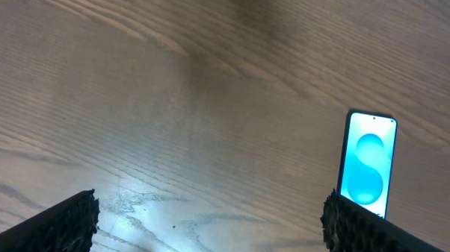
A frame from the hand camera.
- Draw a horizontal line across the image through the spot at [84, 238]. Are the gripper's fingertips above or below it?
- above
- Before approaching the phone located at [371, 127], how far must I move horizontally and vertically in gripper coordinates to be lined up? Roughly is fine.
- right by 23 cm / down by 9 cm
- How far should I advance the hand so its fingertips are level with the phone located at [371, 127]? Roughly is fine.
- 24 cm
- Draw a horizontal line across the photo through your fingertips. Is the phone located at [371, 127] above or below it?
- above
